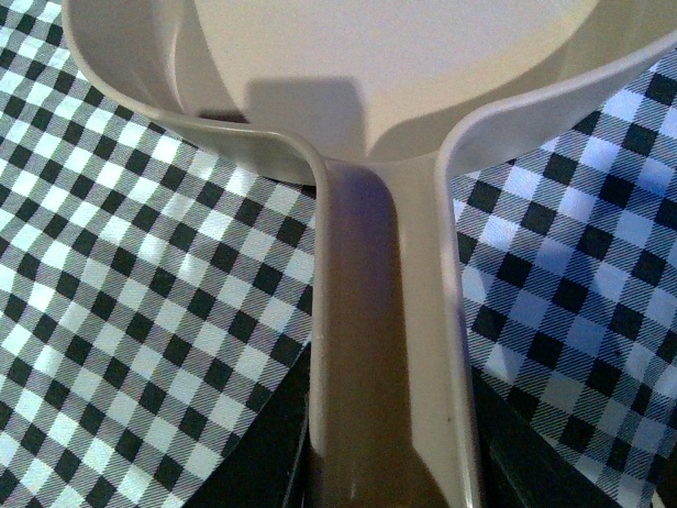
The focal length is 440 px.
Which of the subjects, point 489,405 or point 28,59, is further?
point 28,59

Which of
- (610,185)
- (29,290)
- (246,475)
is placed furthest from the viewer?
(29,290)

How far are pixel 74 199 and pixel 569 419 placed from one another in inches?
8.60

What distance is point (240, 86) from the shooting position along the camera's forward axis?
185 mm

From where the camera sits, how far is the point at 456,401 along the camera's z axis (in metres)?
0.078

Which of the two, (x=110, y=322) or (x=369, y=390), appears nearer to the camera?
(x=369, y=390)

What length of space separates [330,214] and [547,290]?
0.313ft

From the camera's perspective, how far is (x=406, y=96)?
0.173 m

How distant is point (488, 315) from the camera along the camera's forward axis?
15.2cm

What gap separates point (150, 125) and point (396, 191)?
0.454 feet

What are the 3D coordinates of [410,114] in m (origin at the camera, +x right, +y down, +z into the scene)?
(0.028, -0.054, 0.170)

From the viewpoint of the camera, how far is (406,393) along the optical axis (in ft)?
0.299

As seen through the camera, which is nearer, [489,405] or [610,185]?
[489,405]

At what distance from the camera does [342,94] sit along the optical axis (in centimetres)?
17.8

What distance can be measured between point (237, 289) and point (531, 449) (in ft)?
0.407

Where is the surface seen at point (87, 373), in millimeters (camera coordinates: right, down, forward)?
(-104, 49, 178)

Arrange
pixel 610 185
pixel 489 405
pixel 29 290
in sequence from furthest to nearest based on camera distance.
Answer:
pixel 29 290, pixel 610 185, pixel 489 405

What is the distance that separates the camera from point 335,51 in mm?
183

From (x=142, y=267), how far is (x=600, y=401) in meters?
0.179

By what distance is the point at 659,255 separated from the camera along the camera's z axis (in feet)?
0.488

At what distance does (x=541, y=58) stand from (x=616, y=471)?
0.148 m

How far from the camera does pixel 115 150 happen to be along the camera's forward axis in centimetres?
19.8

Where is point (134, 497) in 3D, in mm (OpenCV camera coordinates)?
(-78, 93, 164)
